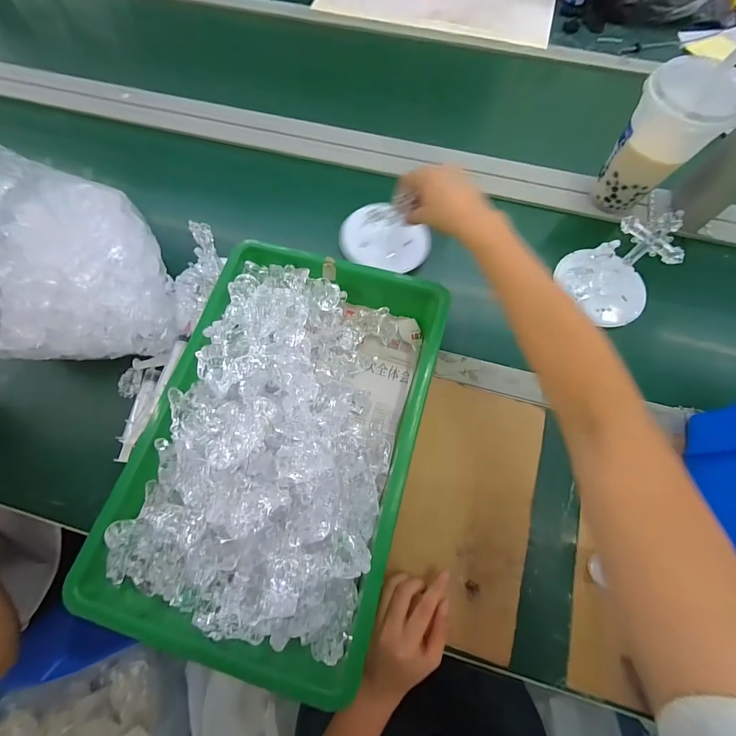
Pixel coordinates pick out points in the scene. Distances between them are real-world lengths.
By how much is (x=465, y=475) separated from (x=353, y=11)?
977 millimetres

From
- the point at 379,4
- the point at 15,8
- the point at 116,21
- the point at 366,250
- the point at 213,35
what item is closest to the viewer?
the point at 366,250

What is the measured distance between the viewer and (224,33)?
108.0 centimetres

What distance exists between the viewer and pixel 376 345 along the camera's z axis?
0.472 meters

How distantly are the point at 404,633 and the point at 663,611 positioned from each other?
22.2 cm

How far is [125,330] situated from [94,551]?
24.1 cm

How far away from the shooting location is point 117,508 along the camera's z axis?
1.082ft

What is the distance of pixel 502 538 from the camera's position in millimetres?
392

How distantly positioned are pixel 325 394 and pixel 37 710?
1156 millimetres

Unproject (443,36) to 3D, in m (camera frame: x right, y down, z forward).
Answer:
(0.160, -0.701, 0.719)

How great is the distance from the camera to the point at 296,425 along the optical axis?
1.285 feet

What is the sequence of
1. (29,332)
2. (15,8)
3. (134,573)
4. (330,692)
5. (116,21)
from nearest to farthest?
(330,692), (134,573), (29,332), (15,8), (116,21)

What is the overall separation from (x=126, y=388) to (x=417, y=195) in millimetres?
441

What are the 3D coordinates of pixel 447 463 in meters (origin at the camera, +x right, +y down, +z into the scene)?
(0.098, 0.118, 0.420)

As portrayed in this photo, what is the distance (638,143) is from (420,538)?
0.585m

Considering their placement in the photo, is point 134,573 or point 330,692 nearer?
point 330,692

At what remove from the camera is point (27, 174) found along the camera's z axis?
1.045ft

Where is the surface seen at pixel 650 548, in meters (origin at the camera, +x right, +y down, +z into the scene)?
(0.163, 0.104, 0.196)

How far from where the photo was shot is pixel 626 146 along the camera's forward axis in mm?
467

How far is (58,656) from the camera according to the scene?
622 millimetres

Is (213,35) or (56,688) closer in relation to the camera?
(56,688)

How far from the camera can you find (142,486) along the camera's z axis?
351 millimetres

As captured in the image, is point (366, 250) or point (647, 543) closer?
point (647, 543)
